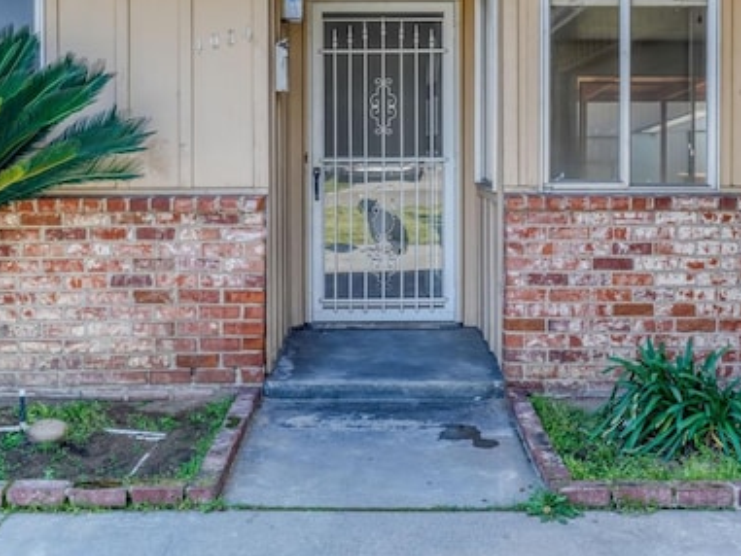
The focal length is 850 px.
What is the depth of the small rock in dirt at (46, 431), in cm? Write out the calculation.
Opposite edges: (24, 430), (68, 430)
True span ~ 20.7 cm
Span in pixels = 68 - 24 = 44 px
Depth = focal length * true span / span in pixels = 850 * 20.7 / 44 = 399.9 cm
